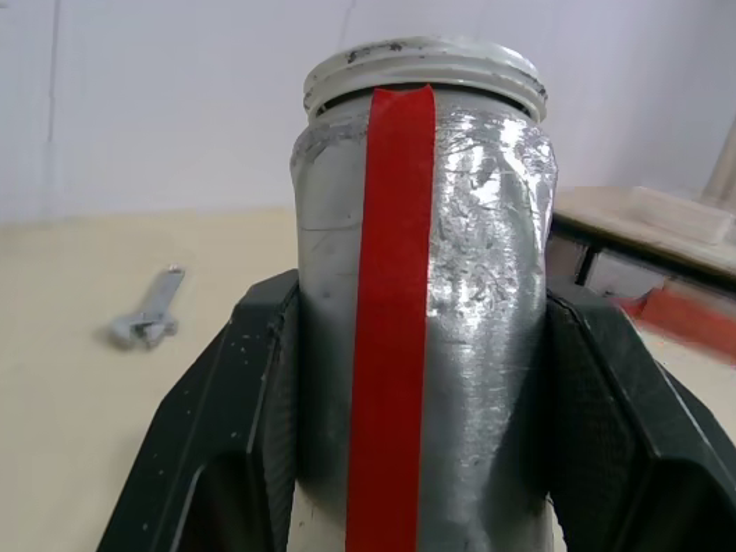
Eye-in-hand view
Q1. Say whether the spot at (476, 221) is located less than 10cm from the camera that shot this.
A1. yes

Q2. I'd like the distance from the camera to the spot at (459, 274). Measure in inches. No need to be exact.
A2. ~3in

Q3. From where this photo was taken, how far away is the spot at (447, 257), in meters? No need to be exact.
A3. ~0.07m

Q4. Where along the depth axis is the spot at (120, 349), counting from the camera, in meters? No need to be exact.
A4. ~0.32m

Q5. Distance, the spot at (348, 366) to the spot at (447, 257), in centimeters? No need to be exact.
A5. ~2cm

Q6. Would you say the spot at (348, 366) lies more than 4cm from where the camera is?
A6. yes

